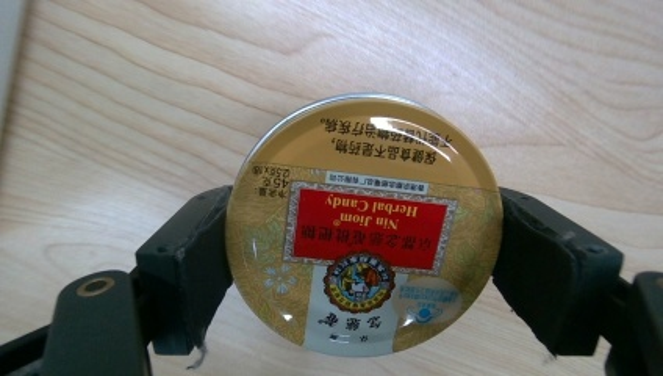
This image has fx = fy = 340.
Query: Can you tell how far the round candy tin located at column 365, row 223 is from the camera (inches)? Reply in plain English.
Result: The depth of the round candy tin located at column 365, row 223 is 3.2in.
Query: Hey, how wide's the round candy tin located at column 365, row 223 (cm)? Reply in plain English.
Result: Width-wise, the round candy tin located at column 365, row 223 comes in at 6.8cm.
